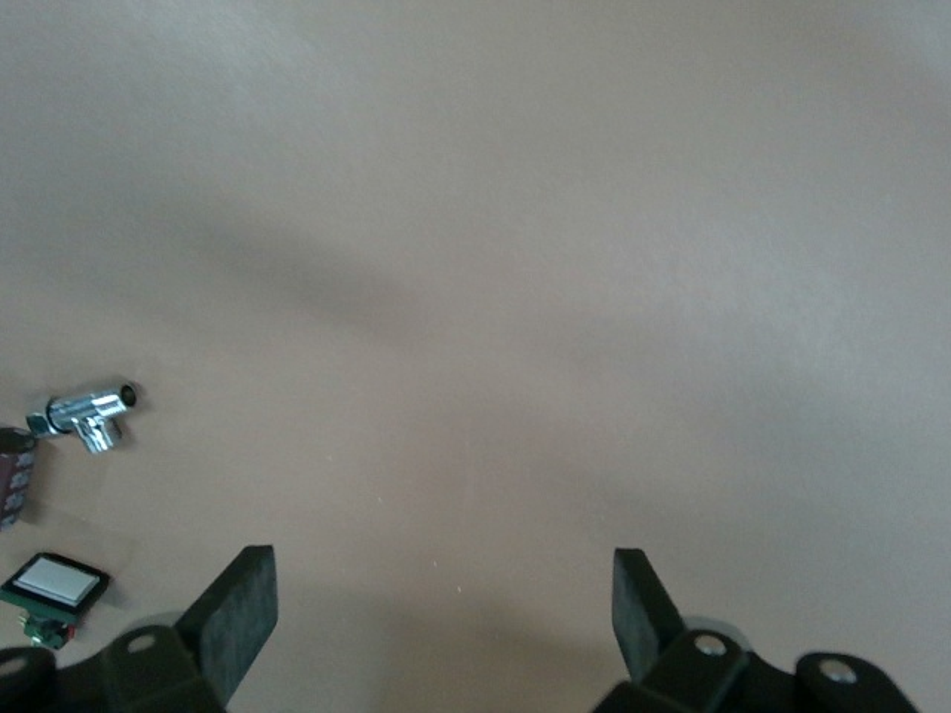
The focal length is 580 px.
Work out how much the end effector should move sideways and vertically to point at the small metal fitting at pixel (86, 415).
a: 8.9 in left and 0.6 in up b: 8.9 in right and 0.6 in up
a
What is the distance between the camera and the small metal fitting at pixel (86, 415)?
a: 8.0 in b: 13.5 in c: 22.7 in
b
